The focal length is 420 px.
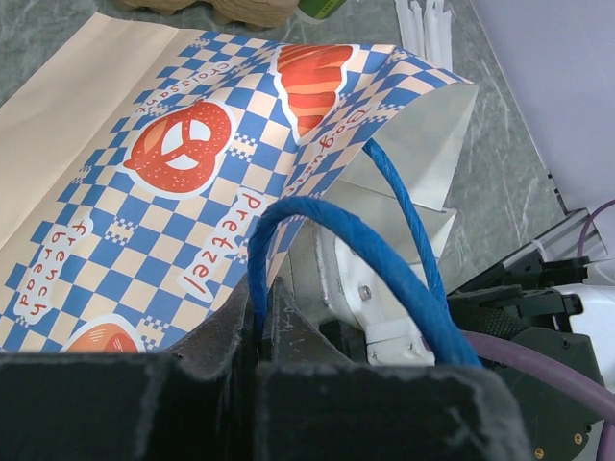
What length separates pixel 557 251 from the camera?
707 millimetres

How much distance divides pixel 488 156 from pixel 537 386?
558 mm

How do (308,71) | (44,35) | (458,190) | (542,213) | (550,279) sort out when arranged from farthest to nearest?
(542,213) → (458,190) → (550,279) → (44,35) → (308,71)

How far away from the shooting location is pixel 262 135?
19.5 centimetres

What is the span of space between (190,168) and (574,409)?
0.20m

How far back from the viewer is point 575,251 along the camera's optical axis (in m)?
0.73

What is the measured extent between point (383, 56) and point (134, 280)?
15.7 cm

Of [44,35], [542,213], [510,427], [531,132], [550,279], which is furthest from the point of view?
[531,132]

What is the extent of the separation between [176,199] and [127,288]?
4.8 cm

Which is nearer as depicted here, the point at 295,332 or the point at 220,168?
the point at 295,332

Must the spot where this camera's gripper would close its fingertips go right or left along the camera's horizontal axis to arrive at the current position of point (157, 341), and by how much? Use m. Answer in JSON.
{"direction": "left", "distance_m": 0.053}

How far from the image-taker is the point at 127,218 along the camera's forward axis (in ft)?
0.66

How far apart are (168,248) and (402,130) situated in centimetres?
13.5

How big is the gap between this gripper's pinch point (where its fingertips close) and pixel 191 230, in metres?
0.06

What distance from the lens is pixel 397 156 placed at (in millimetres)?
233

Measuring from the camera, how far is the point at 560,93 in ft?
2.43

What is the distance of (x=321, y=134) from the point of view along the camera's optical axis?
0.18m

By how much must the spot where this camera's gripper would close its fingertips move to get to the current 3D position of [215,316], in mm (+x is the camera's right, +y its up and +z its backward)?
(-8, -2, 49)

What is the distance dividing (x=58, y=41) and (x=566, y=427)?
1.619 feet

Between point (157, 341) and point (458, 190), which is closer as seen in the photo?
point (157, 341)

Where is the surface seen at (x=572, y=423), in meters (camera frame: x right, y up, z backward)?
(0.111, -0.081, -0.179)

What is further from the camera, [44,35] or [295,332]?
[44,35]

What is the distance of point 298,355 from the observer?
7.7cm

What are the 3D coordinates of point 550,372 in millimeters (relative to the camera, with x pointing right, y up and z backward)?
(97, -57, -171)

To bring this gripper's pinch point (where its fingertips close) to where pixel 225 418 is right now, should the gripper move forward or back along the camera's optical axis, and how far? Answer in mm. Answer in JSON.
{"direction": "back", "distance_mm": 98}

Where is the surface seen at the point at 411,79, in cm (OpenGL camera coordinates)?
(4.2, 6.1, -16.9)

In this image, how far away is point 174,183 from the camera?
7.85 inches
